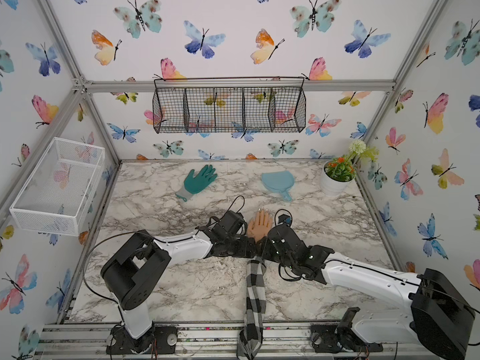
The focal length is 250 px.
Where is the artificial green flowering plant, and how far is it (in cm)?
(336, 168), 97.1 cm
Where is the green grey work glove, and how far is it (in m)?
(193, 185), 1.135 m
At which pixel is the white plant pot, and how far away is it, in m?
(338, 178), 1.031 m
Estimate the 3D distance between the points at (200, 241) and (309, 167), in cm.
77.9
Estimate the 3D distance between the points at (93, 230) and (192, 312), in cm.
55.3
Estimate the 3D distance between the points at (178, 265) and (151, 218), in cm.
23.7
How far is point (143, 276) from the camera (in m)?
0.47
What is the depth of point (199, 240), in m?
0.63
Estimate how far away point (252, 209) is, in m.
1.06
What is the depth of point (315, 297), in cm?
83.7
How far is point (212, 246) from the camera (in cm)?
65.1
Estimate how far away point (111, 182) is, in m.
1.21
